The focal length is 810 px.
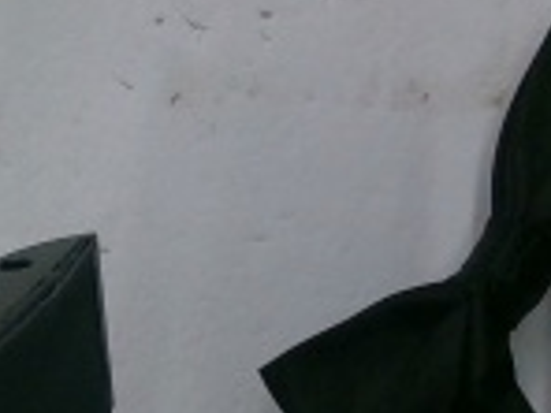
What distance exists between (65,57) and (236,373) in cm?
8.6

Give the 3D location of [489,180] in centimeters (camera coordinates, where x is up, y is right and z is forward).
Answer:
(0.5, 4.4, 16.2)

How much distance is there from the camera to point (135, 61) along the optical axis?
19.0 centimetres

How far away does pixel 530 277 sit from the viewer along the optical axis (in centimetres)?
14.0

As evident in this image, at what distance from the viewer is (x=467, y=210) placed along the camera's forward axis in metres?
0.162

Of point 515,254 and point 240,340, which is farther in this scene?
point 240,340

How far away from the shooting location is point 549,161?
0.475 feet

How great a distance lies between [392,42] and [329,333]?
67 millimetres

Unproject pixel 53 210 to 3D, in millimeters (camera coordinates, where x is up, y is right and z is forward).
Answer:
(-1, -49, 185)

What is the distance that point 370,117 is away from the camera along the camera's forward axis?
172 millimetres

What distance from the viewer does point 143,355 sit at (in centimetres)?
17.1

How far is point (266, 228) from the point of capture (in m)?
0.172

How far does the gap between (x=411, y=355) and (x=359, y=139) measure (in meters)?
0.051

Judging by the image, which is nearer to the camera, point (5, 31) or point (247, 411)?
point (247, 411)

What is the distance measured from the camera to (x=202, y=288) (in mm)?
172

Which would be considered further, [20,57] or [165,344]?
[20,57]

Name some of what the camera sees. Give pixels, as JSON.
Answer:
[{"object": "bow tie", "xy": [515, 299]}]
